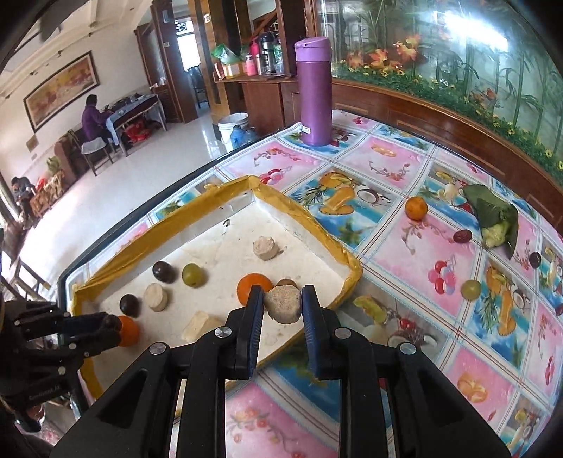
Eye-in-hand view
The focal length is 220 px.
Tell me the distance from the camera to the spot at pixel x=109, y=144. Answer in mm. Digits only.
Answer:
2669
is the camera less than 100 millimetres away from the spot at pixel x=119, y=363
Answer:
no
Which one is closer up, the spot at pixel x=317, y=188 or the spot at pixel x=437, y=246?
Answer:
spot at pixel x=437, y=246
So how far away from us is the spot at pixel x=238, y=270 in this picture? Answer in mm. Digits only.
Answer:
232
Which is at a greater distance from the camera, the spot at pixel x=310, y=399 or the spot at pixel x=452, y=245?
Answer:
spot at pixel x=452, y=245
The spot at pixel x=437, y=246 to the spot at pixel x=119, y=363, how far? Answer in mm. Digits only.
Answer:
404
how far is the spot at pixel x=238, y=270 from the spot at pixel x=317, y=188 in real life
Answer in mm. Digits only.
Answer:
167
